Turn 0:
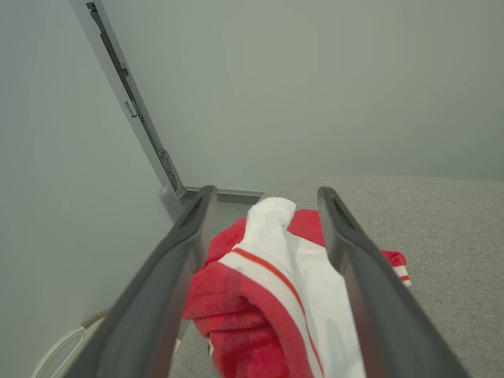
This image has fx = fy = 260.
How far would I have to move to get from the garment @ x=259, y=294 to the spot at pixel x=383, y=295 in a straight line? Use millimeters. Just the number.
67
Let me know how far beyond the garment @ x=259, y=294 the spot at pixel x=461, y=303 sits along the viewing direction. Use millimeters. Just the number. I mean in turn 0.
80
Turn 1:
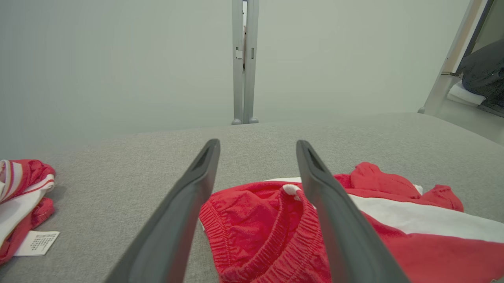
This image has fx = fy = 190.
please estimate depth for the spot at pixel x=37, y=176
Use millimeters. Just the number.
225
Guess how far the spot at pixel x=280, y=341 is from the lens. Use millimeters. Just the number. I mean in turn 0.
114
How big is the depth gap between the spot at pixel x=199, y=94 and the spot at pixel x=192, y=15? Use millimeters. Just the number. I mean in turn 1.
118
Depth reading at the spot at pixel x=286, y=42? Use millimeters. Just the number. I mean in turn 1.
653
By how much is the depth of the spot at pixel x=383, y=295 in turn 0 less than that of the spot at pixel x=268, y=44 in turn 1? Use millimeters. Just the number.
581
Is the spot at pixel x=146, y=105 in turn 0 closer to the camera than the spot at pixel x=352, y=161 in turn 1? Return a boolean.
false
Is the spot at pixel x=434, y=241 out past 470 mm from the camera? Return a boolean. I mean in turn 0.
false
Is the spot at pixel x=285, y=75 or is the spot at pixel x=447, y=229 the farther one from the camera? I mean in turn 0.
spot at pixel x=285, y=75
